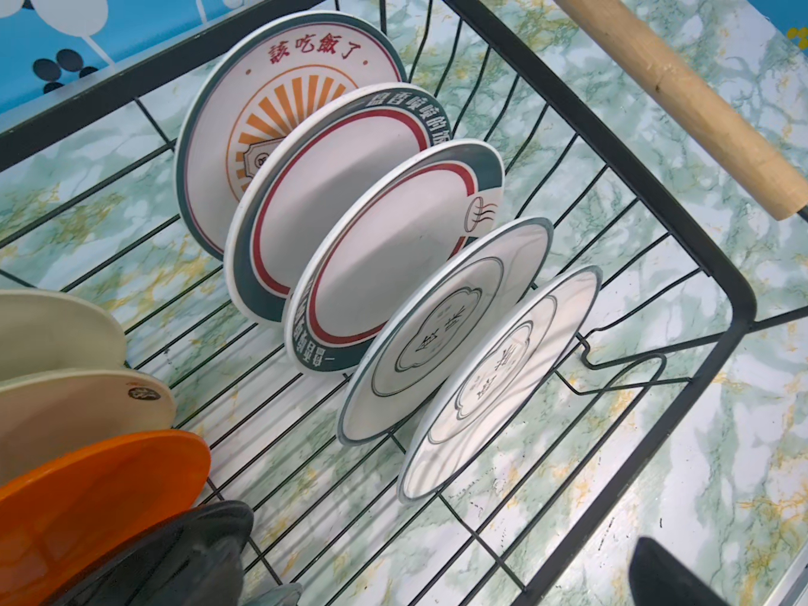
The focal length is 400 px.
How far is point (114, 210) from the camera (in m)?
0.348
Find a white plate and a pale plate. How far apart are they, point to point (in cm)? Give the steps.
White plate: at (430, 205), depth ≈ 24.5 cm
Pale plate: at (371, 129), depth ≈ 22.4 cm
Gap in the image plane ≈ 4.8 cm
Depth gap = 24.5 − 22.4 = 2.1 cm
Distance = √(gap in the image plane² + depth gap²) = √(4.8² + 2.1²) = 5.2 cm
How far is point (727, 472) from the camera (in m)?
0.349
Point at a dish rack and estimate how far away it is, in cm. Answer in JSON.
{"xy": [288, 398], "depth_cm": 32.3}
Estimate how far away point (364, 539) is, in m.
0.303
